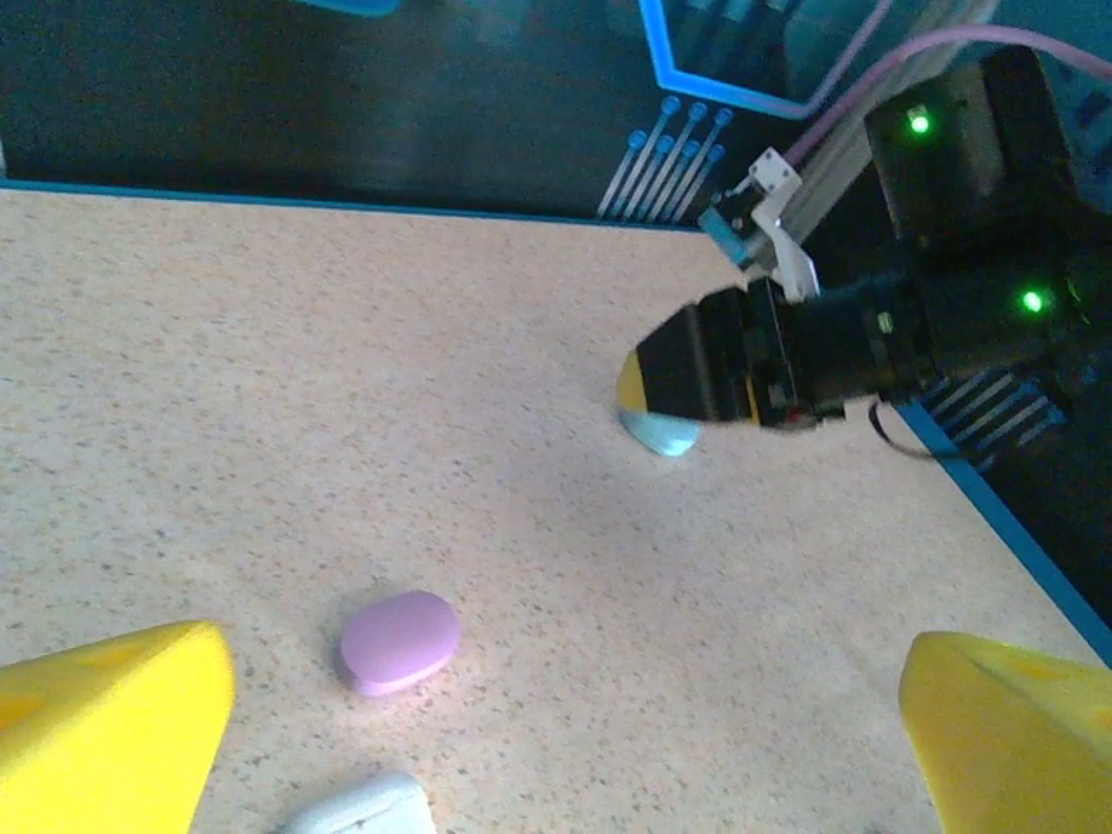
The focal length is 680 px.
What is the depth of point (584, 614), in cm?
40.2
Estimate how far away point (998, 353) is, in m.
0.281
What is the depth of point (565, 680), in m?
0.370
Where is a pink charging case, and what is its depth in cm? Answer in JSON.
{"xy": [403, 638], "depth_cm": 32.5}
